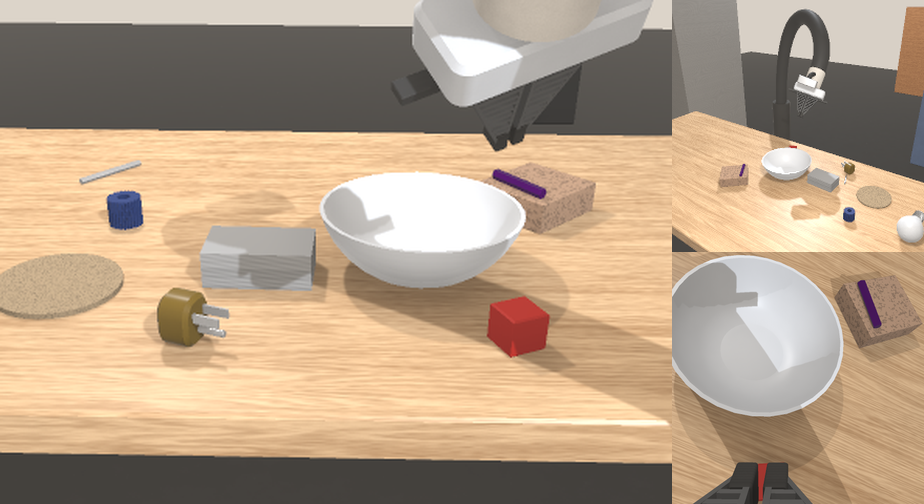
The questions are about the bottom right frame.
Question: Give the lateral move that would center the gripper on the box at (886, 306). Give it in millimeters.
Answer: Right 114 mm

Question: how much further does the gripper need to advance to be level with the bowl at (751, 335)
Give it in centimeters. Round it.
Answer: 18 cm

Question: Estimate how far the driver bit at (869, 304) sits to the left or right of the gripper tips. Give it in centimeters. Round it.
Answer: Right 9 cm

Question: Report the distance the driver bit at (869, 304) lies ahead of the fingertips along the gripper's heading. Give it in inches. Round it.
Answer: 8 in

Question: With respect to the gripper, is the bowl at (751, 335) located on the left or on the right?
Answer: Left

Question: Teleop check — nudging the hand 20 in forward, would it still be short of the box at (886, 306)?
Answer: No

